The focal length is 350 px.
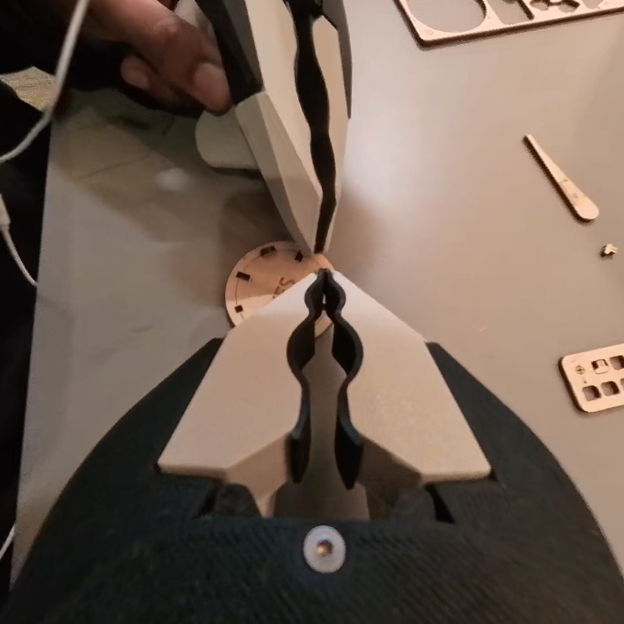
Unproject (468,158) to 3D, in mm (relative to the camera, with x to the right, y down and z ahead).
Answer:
(87, -86, 192)

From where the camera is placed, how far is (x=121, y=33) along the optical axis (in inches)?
5.59

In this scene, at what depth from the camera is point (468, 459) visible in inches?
2.57

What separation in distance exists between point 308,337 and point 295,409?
0.03m

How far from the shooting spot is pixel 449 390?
0.260 ft

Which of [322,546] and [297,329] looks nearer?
[322,546]

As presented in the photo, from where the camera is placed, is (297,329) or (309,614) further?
(297,329)

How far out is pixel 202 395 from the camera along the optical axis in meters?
0.08

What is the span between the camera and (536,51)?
21.9 centimetres

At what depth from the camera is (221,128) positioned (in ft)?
0.50

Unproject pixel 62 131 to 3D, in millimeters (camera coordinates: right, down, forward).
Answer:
(-135, -98, 195)

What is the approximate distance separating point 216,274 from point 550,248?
6.60 inches

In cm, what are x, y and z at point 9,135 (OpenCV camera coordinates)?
(-15.8, -9.2, 18.9)

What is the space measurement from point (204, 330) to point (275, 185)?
2.79 inches

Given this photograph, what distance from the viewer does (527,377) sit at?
6.11 inches

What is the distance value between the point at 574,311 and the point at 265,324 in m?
0.15

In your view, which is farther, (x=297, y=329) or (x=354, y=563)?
(x=297, y=329)

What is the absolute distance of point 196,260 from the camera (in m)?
0.17

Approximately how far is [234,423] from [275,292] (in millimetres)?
99

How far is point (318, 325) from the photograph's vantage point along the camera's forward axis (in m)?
0.16

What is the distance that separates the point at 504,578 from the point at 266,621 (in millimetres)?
31
